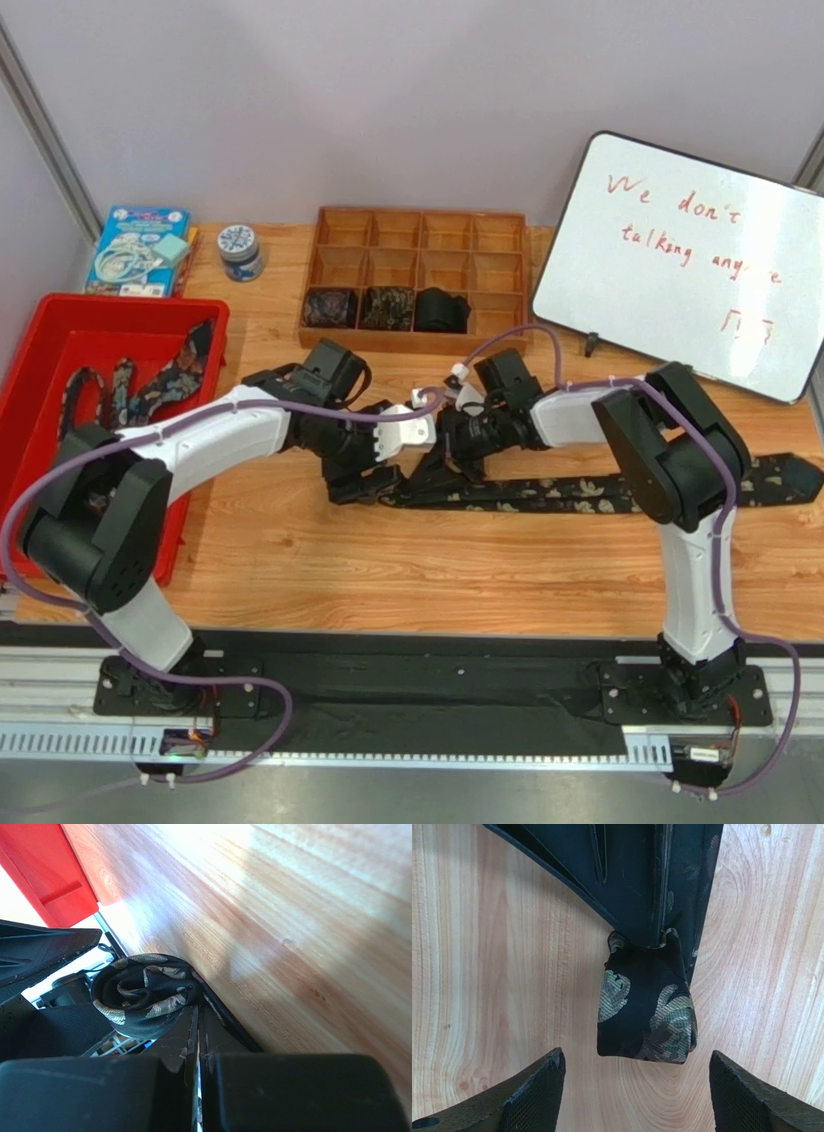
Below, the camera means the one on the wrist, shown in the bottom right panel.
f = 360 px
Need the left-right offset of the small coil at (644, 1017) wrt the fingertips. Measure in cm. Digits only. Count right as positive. 0.3
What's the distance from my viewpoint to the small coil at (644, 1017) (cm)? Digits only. 12.9
